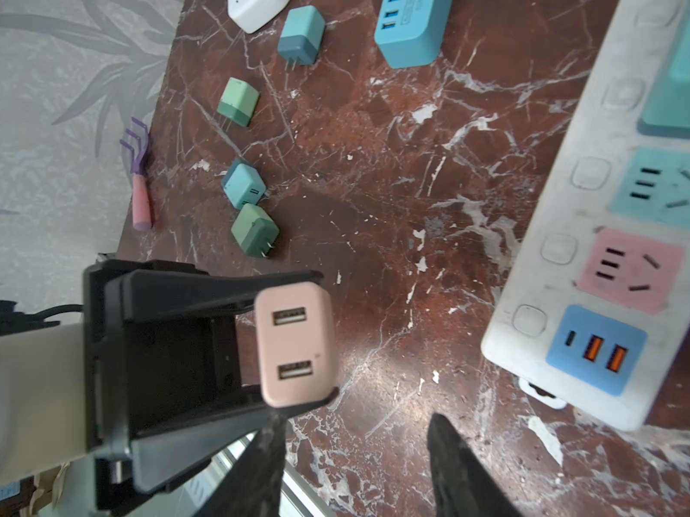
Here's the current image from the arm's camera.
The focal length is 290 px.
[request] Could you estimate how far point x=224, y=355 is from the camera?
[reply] Looks like 169mm.
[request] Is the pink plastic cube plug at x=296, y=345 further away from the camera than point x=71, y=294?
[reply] No
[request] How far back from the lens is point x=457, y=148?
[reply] Around 234mm.
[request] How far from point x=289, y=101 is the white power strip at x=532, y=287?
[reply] About 320mm.
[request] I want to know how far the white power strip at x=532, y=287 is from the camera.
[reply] Its depth is about 170mm.
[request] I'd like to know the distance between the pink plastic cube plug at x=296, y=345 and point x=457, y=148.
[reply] approx 202mm
